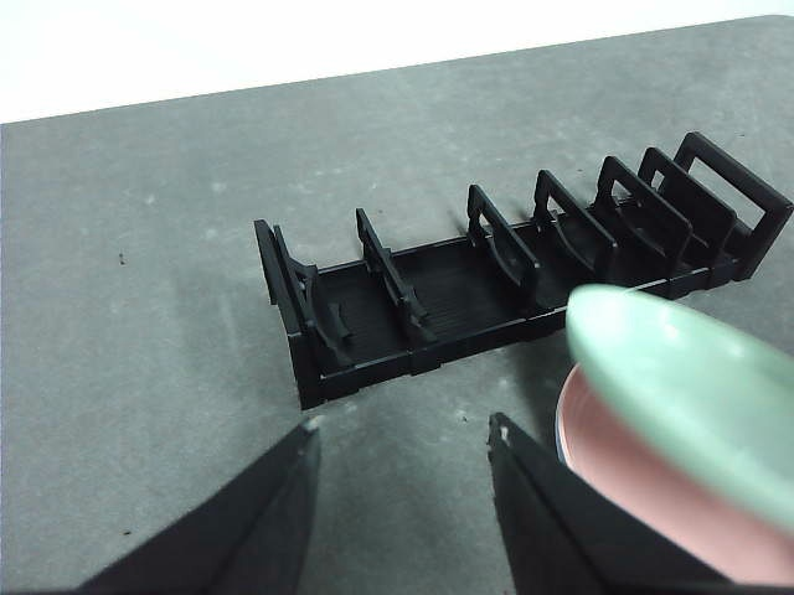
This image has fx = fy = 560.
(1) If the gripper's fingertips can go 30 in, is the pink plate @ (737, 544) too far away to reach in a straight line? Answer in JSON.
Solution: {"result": false}
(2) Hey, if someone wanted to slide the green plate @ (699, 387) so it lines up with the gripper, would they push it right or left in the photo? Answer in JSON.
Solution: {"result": "left"}
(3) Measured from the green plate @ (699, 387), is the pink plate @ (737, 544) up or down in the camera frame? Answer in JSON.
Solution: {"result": "down"}
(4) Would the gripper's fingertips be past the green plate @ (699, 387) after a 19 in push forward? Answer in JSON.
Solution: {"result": true}
